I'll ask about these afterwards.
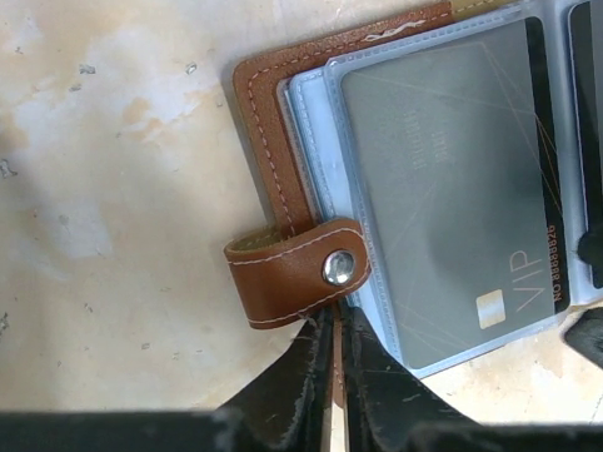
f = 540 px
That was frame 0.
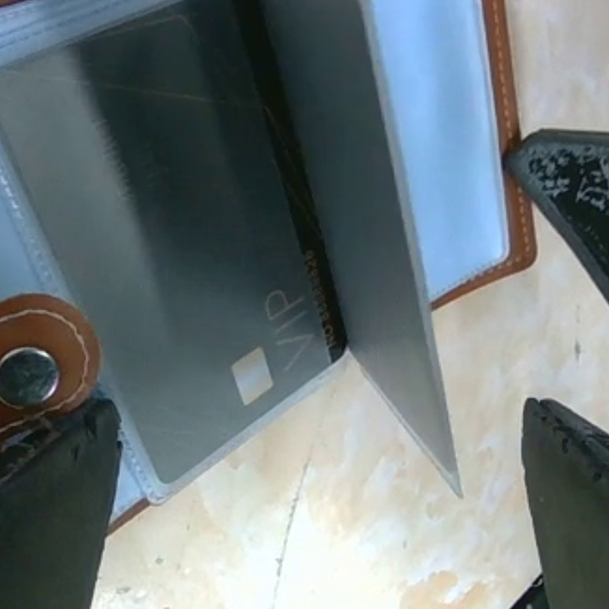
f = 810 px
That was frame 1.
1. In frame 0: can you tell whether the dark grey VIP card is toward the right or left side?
right
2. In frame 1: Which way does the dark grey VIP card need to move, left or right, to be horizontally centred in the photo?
right
